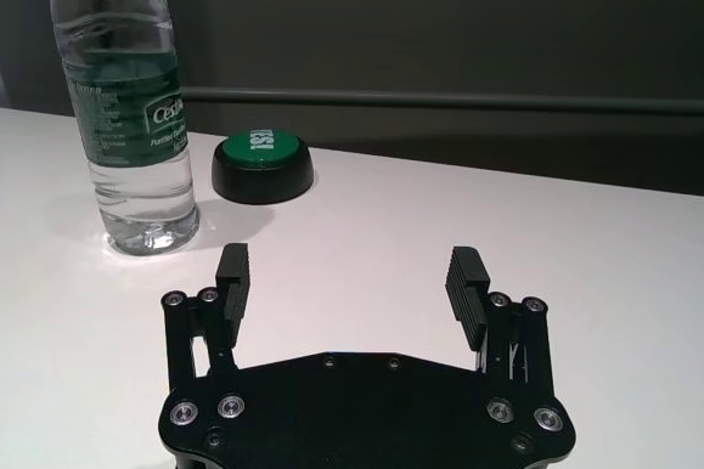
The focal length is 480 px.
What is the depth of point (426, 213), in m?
0.359
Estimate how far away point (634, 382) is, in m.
0.228
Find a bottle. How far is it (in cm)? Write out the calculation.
Position in the image: (128, 108)
Edges: (68, 85), (177, 67)
Apparent size = sqrt((177 - 68)^2 + (85 - 67)^2) = 110 px
Real size ≈ 5.9 cm
Distance from the camera = focal length * real size / apparent size = 480 * 5.9 / 110 = 25.7 cm
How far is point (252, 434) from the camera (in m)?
0.096
